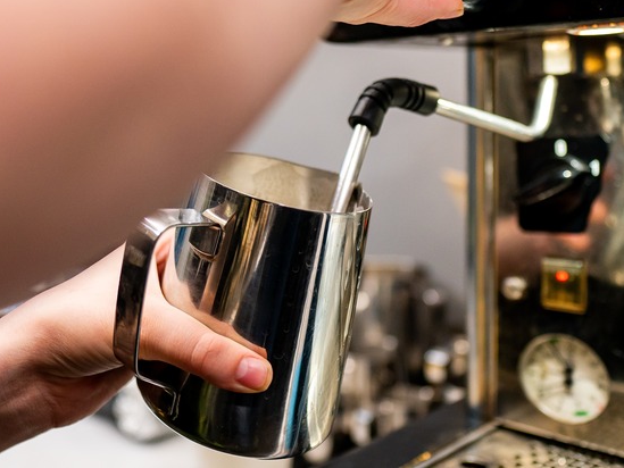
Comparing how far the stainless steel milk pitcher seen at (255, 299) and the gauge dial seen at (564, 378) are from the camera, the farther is the gauge dial.
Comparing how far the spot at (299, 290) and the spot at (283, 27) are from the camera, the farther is the spot at (299, 290).
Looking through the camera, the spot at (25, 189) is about 28 cm away.
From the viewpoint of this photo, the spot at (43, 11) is 27 cm away.
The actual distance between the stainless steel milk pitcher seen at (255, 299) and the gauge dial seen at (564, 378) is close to 25 cm.
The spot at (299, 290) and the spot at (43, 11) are 18 cm apart.
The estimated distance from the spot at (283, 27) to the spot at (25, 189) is 8 cm.
